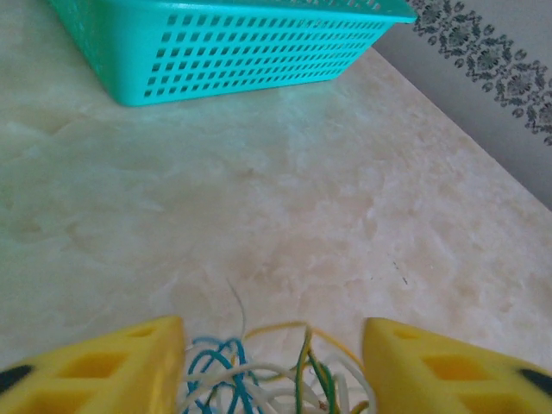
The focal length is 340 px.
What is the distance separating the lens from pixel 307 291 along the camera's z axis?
23.3 cm

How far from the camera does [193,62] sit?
10.06 inches

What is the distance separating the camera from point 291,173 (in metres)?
0.297

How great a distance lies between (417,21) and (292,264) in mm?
534

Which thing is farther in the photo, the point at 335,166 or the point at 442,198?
the point at 442,198

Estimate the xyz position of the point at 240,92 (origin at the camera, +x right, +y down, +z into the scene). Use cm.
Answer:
(-3.0, -11.6, 33.6)

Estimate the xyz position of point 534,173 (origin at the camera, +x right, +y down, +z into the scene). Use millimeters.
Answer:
(408, -56, 518)

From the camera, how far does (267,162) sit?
29.3cm

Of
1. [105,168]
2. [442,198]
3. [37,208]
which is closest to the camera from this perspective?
[37,208]

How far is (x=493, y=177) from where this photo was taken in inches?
17.65

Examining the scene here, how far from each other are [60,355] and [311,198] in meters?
0.235

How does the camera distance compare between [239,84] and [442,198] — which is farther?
[442,198]

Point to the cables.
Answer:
[260, 379]

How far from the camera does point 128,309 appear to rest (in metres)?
0.183

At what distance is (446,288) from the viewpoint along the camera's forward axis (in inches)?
11.34

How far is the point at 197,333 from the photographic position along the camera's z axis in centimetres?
18.9

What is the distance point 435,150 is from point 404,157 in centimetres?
7.1

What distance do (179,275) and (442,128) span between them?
0.433 meters
